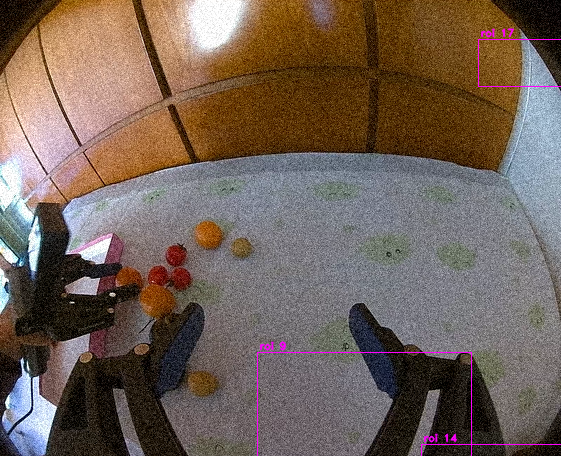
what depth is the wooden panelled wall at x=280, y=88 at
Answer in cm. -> 30.1
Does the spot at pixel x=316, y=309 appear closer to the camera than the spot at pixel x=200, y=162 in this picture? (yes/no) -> Yes.
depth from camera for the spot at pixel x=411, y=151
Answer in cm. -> 34.7
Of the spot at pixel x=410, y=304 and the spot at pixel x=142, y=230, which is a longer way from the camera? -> spot at pixel x=142, y=230
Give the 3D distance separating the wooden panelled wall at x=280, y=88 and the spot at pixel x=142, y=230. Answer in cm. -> 34.5
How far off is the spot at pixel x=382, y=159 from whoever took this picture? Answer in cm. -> 33.9
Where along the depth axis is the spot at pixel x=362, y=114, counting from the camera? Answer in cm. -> 31.4
